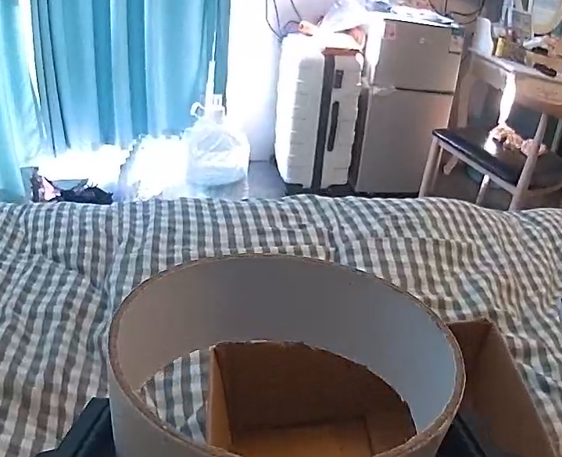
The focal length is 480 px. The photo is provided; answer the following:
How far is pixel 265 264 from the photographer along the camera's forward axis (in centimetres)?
13.6

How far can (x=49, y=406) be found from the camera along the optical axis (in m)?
0.360

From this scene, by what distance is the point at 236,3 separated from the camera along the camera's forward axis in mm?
2009

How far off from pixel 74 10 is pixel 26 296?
6.273 feet

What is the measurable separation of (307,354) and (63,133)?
7.352 feet

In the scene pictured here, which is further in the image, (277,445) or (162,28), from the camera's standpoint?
(162,28)

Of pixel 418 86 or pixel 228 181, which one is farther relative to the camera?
pixel 418 86

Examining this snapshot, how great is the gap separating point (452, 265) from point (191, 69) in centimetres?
192.0

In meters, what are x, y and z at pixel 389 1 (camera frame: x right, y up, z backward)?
(0.463, 0.989, -1.883)

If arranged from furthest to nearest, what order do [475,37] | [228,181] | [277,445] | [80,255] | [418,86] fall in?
[475,37] > [418,86] > [228,181] > [80,255] > [277,445]

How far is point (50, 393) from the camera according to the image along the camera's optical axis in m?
0.369

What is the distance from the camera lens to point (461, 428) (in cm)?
9.3

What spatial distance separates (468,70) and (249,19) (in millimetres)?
1055

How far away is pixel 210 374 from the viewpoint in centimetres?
30.2

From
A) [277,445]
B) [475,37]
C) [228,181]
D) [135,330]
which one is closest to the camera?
[135,330]

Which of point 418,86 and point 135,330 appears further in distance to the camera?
point 418,86

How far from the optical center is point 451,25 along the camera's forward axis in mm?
1816

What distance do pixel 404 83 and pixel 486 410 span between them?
1757 mm

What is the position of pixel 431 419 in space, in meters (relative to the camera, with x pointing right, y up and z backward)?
(0.036, -0.044, -0.104)

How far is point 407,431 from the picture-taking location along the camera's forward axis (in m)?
0.377

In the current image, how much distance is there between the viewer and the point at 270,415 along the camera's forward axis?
0.367 meters

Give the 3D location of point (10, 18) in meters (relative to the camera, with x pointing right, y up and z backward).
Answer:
(-1.105, 0.904, -1.634)

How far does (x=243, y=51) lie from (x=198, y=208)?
169.6cm
